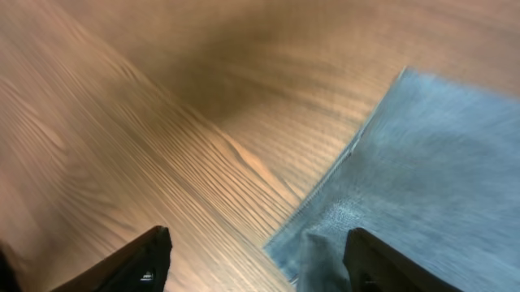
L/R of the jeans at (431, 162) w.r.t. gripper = right
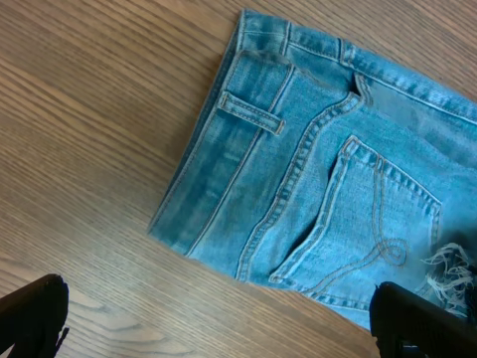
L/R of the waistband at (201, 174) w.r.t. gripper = left
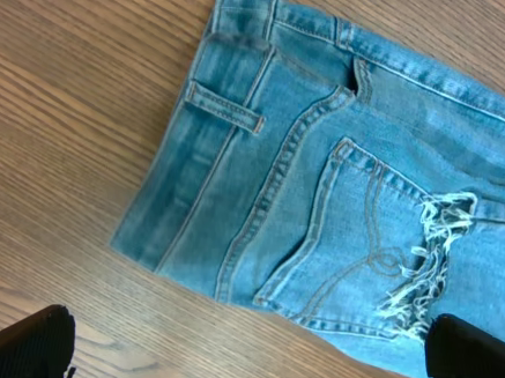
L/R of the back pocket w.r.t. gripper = right
